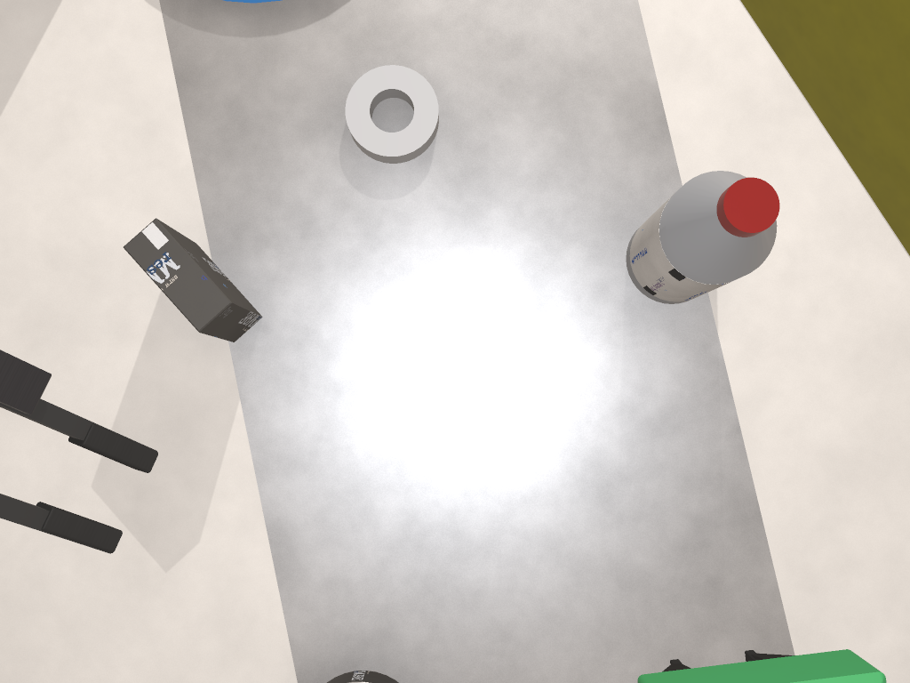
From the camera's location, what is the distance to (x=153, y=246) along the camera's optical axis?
57.6cm

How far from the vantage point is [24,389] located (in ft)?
1.282

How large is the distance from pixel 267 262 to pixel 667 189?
0.298 metres

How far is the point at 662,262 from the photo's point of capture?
0.574 m

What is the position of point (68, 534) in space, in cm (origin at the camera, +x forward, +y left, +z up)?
(41.7, 17.5, -8.7)

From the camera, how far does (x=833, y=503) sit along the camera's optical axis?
658mm

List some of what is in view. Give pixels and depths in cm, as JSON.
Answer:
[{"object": "box", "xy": [192, 282], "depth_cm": 57.4}]

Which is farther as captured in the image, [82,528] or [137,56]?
[137,56]

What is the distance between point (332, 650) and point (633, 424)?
26.8 centimetres

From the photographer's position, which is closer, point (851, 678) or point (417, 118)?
point (851, 678)

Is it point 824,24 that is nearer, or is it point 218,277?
point 218,277

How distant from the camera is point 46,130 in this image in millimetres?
676

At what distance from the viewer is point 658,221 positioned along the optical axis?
0.568 m

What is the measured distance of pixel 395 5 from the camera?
26.89 inches

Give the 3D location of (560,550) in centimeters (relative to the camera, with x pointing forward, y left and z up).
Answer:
(65.5, -7.5, -14.9)

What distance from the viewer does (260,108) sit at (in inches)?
26.67

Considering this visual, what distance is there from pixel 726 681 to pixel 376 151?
414 millimetres

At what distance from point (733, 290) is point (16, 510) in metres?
0.490
